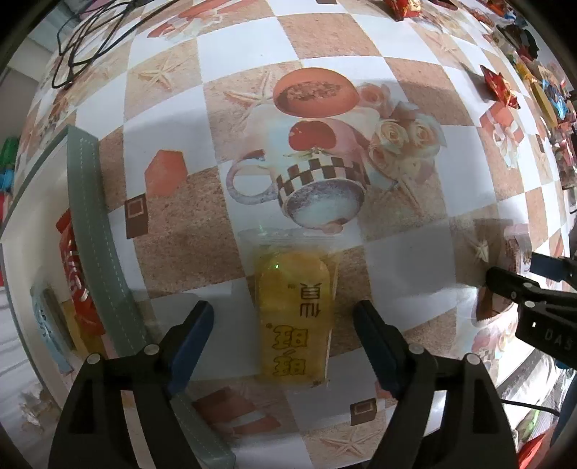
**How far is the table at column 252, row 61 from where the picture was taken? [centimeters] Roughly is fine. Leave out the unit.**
11

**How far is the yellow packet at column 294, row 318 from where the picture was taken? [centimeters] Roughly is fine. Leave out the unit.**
11

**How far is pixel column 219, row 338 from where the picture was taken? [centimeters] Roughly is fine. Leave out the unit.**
12

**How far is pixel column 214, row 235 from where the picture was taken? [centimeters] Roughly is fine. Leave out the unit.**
12

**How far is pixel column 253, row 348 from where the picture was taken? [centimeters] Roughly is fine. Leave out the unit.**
12

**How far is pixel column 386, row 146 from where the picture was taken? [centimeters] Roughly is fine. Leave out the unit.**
11

